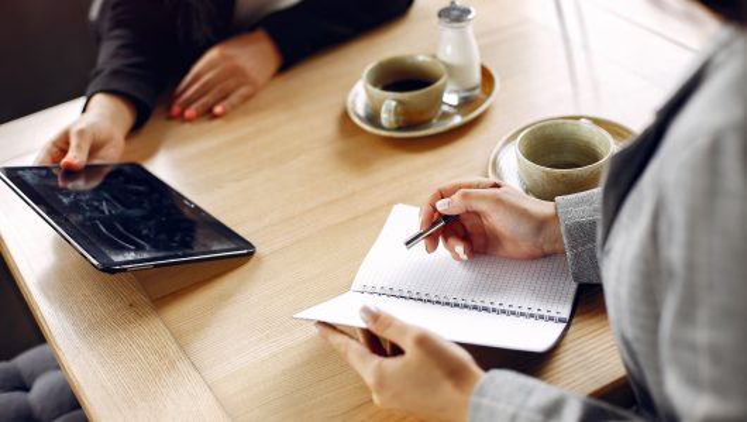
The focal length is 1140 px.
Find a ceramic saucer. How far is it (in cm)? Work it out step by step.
Location: (430, 127)
Edges: (353, 120), (492, 102)
Apparent size = √((492 − 353)² + (120 − 102)²) = 140 px
Physical size ≈ 15.4 cm
Distance = focal length × physical size ÷ apparent size = 1140 × 15.4 ÷ 140 = 125.4 cm
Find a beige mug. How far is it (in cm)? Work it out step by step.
Location: (563, 157)
Edges: (519, 170), (613, 143)
Apparent size = √((613 − 519)² + (170 − 143)²) = 98 px
Physical size ≈ 9.2 cm
Distance = focal length × physical size ÷ apparent size = 1140 × 9.2 ÷ 98 = 107.0 cm
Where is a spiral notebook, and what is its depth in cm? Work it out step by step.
Location: (458, 292)
Edges: (295, 315), (571, 309)
Apparent size = √((571 − 295)² + (315 − 309)²) = 276 px
Physical size ≈ 23.7 cm
Distance = focal length × physical size ÷ apparent size = 1140 × 23.7 ÷ 276 = 97.9 cm
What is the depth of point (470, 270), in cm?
100.9
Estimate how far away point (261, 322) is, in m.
0.999
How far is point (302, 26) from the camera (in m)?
1.396
